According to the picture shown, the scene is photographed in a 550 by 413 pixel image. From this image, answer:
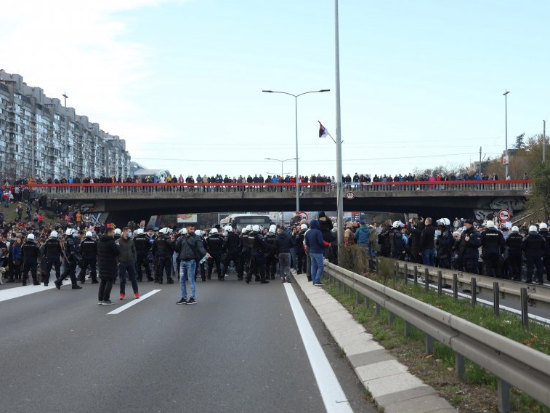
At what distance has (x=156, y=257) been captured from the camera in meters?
24.6

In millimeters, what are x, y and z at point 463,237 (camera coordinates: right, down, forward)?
(4756, 778, 19181)

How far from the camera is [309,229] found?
19.0 metres

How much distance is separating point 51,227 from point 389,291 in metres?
19.4

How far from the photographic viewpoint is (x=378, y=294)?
10.4m

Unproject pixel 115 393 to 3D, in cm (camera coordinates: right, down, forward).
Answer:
(-140, 164, 674)

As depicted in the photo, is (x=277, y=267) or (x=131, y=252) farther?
(x=277, y=267)

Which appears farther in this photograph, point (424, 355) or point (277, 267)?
point (277, 267)

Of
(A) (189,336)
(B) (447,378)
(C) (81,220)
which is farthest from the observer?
(C) (81,220)

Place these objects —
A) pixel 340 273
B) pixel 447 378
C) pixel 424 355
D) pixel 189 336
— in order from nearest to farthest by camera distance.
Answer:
1. pixel 447 378
2. pixel 424 355
3. pixel 189 336
4. pixel 340 273

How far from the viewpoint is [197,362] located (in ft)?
27.3

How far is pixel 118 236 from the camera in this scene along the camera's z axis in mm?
25528

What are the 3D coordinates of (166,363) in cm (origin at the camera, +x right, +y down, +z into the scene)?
(-117, 170, 824)

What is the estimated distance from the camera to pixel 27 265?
2225cm

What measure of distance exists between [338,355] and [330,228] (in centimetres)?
1325

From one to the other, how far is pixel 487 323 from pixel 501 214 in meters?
25.6

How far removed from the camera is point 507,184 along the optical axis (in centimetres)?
5602

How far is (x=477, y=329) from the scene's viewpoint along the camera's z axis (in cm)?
543

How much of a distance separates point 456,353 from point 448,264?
14.8 meters

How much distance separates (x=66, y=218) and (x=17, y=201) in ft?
11.2

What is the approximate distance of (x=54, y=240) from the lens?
21207 millimetres

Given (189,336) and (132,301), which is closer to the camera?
(189,336)

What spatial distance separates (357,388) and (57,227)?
30.7 m
